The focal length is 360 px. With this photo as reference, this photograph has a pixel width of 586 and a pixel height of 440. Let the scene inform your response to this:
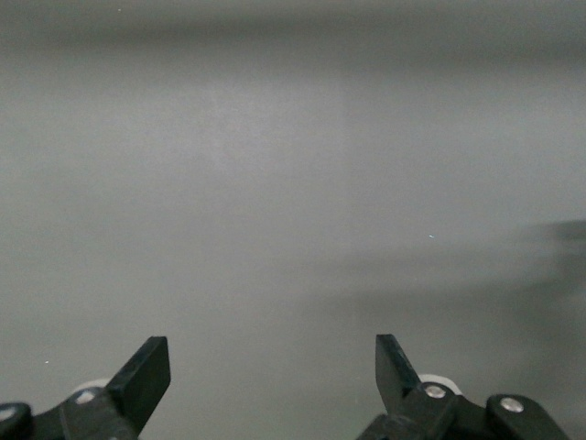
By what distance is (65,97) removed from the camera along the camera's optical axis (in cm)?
58.1

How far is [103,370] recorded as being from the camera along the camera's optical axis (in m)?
0.648

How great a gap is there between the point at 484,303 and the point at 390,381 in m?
0.574

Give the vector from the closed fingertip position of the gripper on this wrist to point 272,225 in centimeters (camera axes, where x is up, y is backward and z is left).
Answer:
(6.0, -43.8, 2.9)

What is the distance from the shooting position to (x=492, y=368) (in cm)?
62.9

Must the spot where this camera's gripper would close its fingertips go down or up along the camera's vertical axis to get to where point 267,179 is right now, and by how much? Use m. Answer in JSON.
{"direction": "up", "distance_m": 0.137}

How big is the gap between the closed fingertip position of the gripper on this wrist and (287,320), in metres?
0.474

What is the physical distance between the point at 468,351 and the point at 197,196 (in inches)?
21.50

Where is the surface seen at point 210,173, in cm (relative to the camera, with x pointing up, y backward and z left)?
(8.4, -59.3, 14.3)

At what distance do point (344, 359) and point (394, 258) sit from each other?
202 millimetres

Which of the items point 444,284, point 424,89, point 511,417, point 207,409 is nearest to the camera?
point 511,417

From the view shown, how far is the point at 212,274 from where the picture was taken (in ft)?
2.026

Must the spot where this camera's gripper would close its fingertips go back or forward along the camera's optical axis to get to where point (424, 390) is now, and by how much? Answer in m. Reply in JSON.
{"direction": "back", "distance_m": 0.058}

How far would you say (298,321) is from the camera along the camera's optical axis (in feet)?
2.052

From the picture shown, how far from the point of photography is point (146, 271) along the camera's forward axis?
2.034 feet

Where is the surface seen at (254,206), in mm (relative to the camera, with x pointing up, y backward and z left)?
(29, -599, 70)

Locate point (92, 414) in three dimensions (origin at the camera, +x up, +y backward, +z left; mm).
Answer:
(-53, -99, 57)

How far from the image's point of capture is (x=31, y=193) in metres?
0.605

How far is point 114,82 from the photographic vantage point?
576 millimetres

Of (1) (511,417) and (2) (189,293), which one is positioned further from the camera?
(2) (189,293)

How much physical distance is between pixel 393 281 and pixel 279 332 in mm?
218

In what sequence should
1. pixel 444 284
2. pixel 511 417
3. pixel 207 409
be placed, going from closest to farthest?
pixel 511 417
pixel 444 284
pixel 207 409

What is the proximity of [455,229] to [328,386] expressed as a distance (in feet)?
1.172

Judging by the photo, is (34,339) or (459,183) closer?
(459,183)

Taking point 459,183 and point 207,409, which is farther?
point 207,409

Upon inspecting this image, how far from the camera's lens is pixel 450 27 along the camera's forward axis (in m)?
0.552

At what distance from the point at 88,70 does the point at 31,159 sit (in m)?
0.180
